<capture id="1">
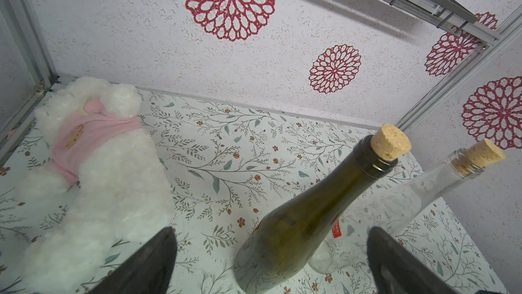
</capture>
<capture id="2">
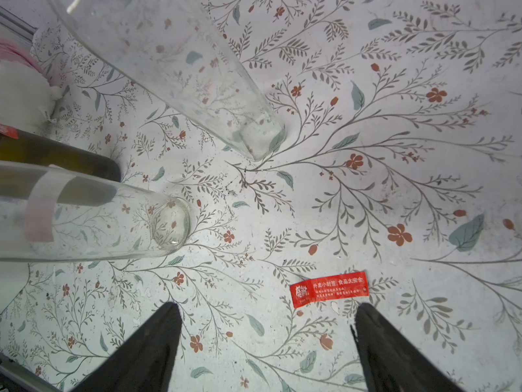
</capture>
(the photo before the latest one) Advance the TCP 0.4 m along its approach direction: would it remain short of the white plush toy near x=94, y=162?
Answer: No
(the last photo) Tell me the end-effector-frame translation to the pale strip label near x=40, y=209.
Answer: 0.172 m left / 0.003 m up / 0.078 m forward
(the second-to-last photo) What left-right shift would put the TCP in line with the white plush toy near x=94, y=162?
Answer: 0.260 m left
